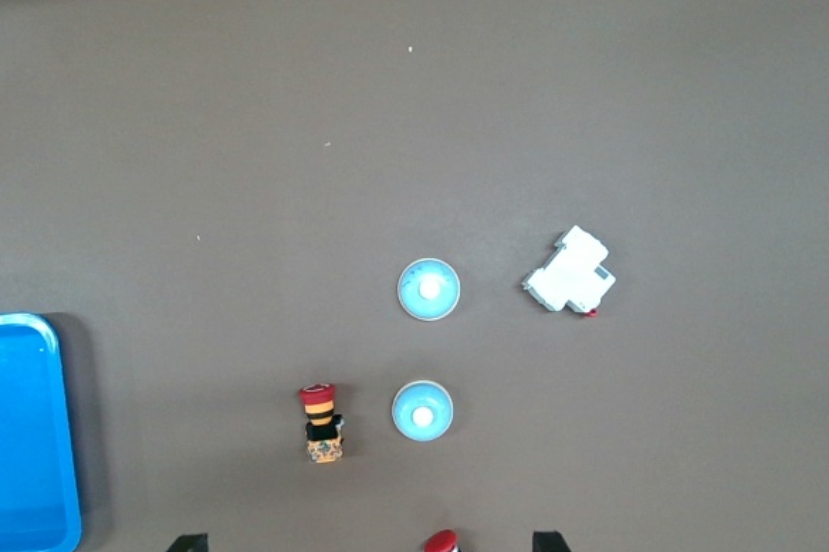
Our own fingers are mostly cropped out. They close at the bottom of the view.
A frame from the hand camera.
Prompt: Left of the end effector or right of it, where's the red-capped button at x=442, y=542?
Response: right

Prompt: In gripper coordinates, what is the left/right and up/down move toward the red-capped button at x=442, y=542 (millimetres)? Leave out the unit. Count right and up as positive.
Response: [52, -197]

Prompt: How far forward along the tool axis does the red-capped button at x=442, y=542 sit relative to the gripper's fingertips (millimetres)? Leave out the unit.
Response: 392

